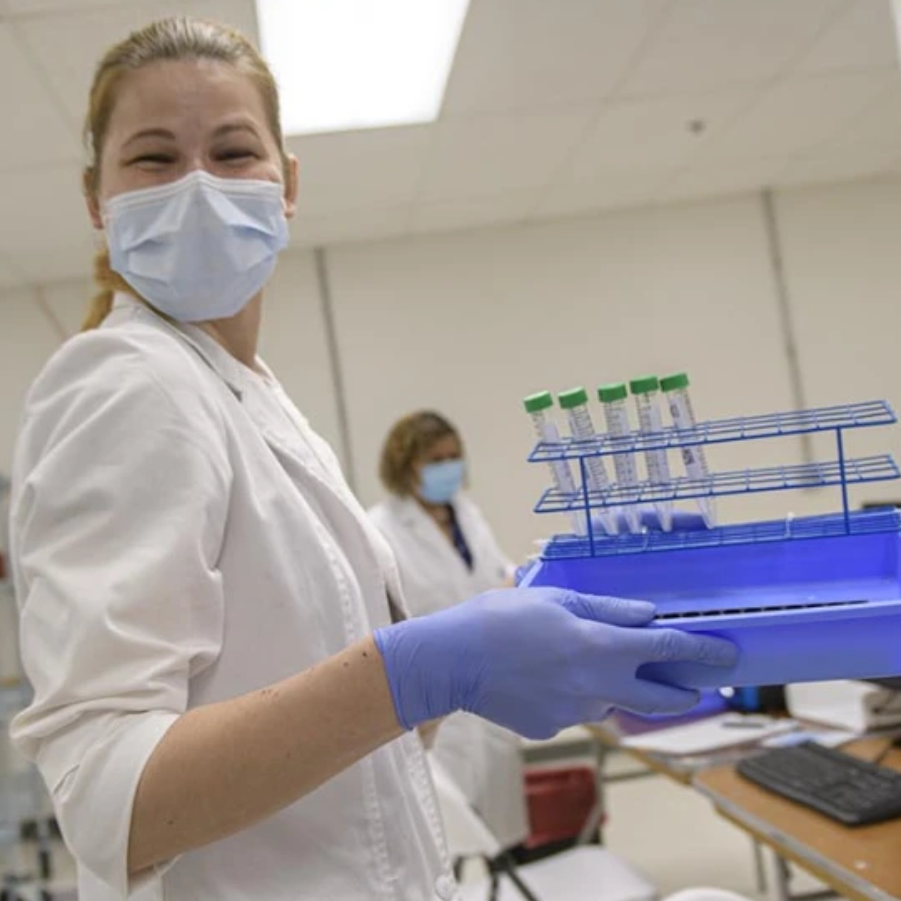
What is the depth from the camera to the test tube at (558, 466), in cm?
87.6
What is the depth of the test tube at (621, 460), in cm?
86.6
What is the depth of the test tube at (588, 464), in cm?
86.0
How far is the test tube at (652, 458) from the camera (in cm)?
85.9
